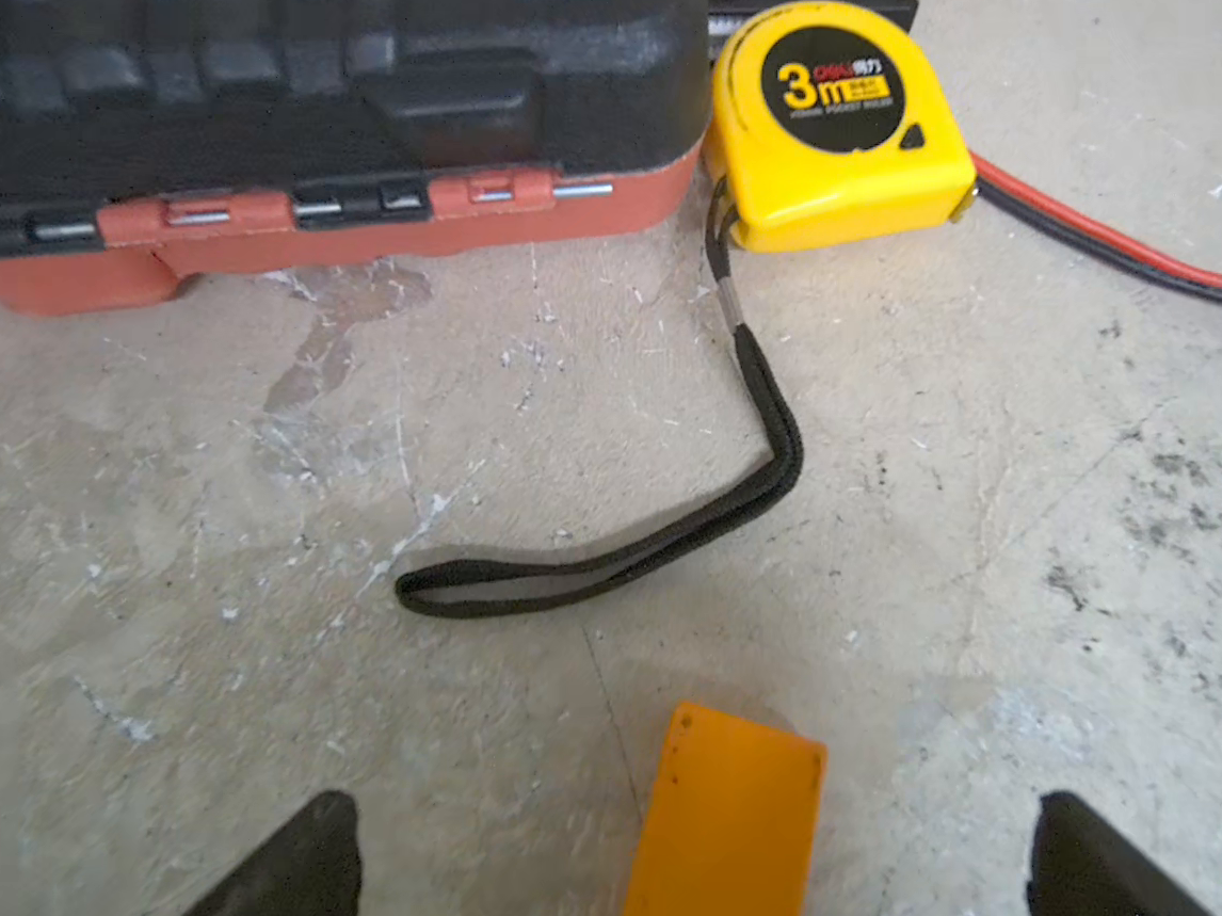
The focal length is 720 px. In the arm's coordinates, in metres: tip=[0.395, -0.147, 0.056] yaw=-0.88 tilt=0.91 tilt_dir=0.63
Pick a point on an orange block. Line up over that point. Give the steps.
Orange block: at (707, 908)
Spot straight below the gripper: (675, 835)
Error right in the image ≈ 0.006 m
Error up in the image ≈ -0.010 m
Image right, in the arm's axes = (cos(yaw), sin(yaw)) = (cos(-0.88), sin(-0.88)) = (0.637, -0.771)
Image up, in the arm's axes = (-sin(yaw), cos(yaw)) = (0.771, 0.637)
Move = error right × image right + error up × image up = 0.006 × (0.637, -0.771) + (-0.010) × (0.771, 0.637) = (-0.004, -0.011) m
Goal = tip + move = (0.395, -0.147) + (-0.004, -0.011) = (0.391, -0.158) m
Length of the move = √((-0.004)² + (-0.011)²) = 0.012 m
Lined up already (within 0.02 m)? 0.012 < 0.02, so yes
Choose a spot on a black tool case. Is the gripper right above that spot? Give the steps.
Black tool case: at (119, 19)
Spot straight below the gripper: (675, 835)
Error right in the image ≈ -0.094 m
Error up in the image ≈ 0.113 m
Image right, in the arm's axes = (cos(yaw), sin(yaw)) = (cos(-0.88), sin(-0.88)) = (0.637, -0.771)
Image up, in the arm's axes = (-sin(yaw), cos(yaw)) = (0.771, 0.637)
Move = error right × image right + error up × image up = -0.094 × (0.637, -0.771) + 0.113 × (0.771, 0.637) = (0.027, 0.144) m
Goal = tip + move = (0.395, -0.147) + (0.027, 0.144) = (0.422, -0.003) m
Length of the move = √(0.027² + 0.144²) = 0.147 m
Lined up (within 0.02 m)? 0.147 ≥ 0.02, so no
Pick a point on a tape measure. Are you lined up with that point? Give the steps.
Tape measure: at (839, 126)
Spot straight below the gripper: (675, 835)
Error right in the image ≈ 0.037 m
Error up in the image ≈ 0.136 m
Image right, in the arm's axes = (cos(yaw), sin(yaw)) = (cos(-0.88), sin(-0.88)) = (0.637, -0.771)
Image up, in the arm's axes = (-sin(yaw), cos(yaw)) = (0.771, 0.637)
Move = error right × image right + error up × image up = 0.037 × (0.637, -0.771) + 0.136 × (0.771, 0.637) = (0.128, 0.058) m
Goal = tip + move = (0.395, -0.147) + (0.128, 0.058) = (0.523, -0.089) m
Length of the move = √(0.128² + 0.058²) = 0.141 m
Lined up (within 0.02 m)? 0.141 ≥ 0.02, so no
